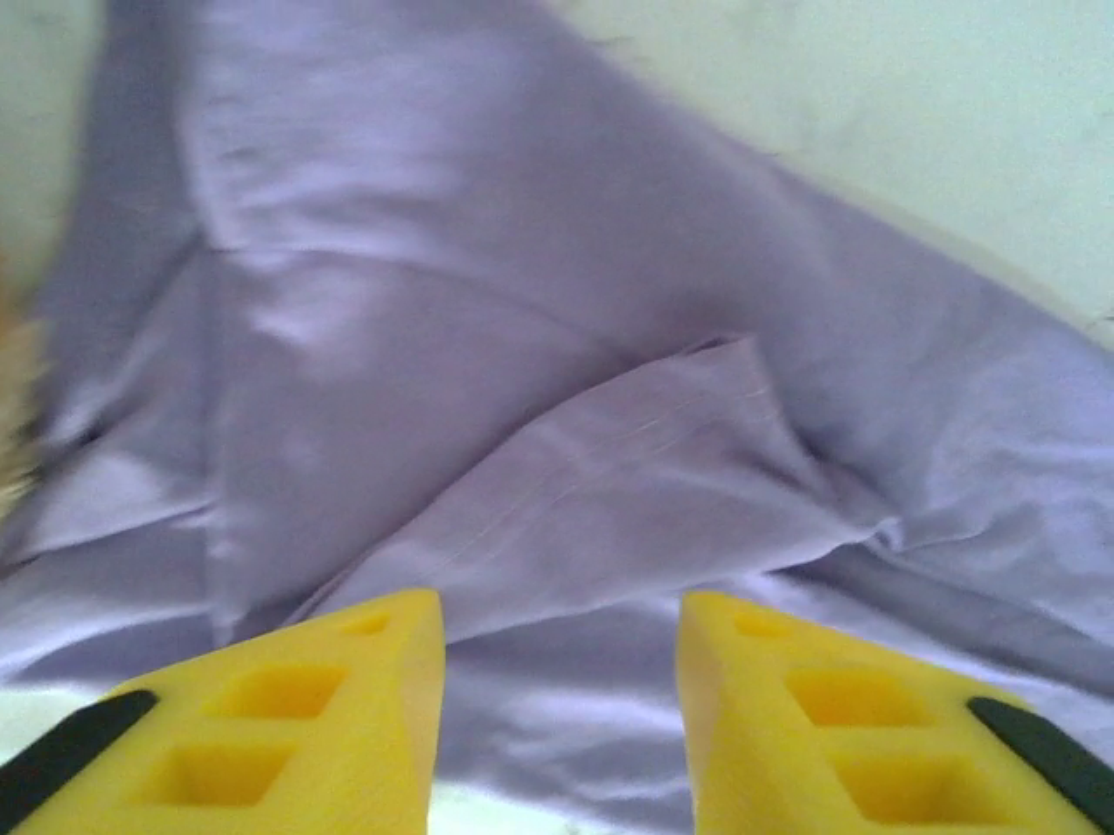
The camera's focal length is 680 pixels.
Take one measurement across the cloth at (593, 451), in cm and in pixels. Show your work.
Actual size ~ 21.1 cm
Edges: (511, 795), (676, 109)
Apparent size = sqrt((676 - 511)**2 + (795 - 109)**2) = 706 px
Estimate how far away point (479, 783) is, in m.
0.216
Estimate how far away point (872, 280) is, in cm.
19.0
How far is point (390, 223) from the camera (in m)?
0.167
